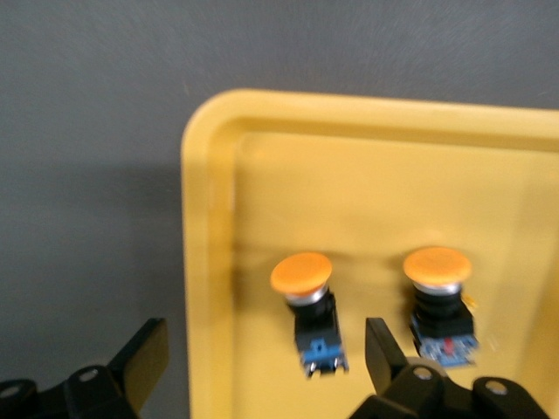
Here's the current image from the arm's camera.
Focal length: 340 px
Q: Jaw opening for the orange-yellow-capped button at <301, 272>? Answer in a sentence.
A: A gripper closing on the orange-yellow-capped button at <301, 272> needs an opening of about 3.7 cm.
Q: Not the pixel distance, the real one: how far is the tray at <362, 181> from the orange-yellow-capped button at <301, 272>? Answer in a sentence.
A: Measured in 3D, the distance from the tray at <362, 181> to the orange-yellow-capped button at <301, 272> is 7.1 cm.
